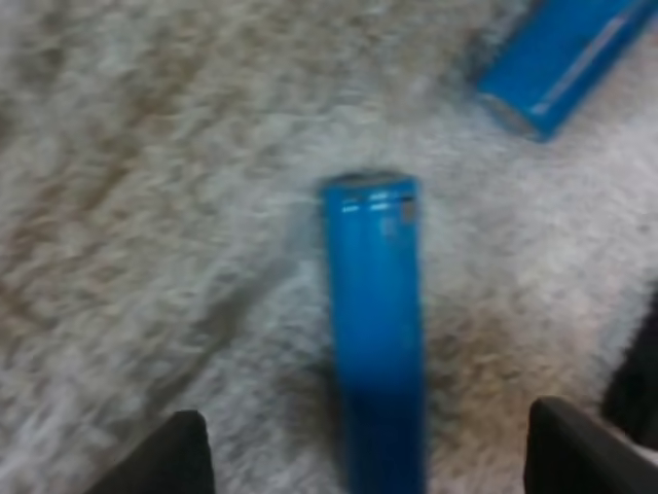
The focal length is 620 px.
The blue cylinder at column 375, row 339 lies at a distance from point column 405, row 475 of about 3.0 cm.
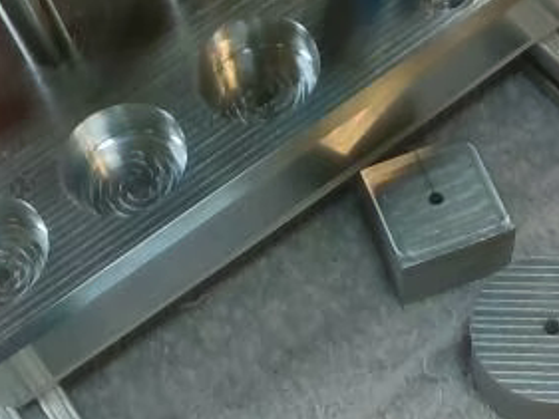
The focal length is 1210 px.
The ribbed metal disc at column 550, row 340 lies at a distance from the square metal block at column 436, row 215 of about 5.6 cm.
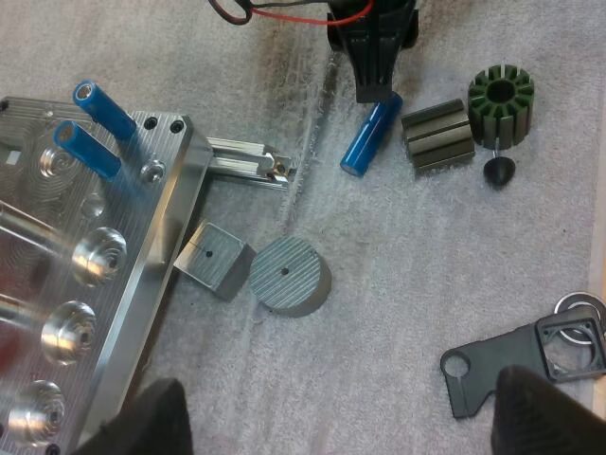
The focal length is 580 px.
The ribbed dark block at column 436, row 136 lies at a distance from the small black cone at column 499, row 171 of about 4.7 cm.
